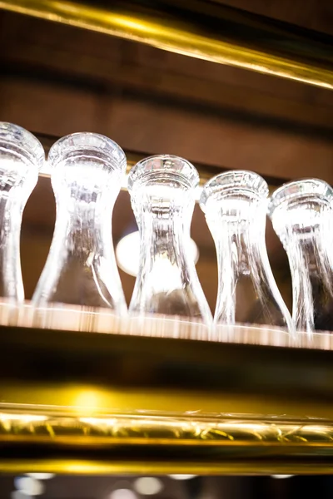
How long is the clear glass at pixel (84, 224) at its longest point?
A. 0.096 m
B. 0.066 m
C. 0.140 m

C. 0.140 m

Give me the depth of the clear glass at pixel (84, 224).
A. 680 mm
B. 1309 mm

A. 680 mm

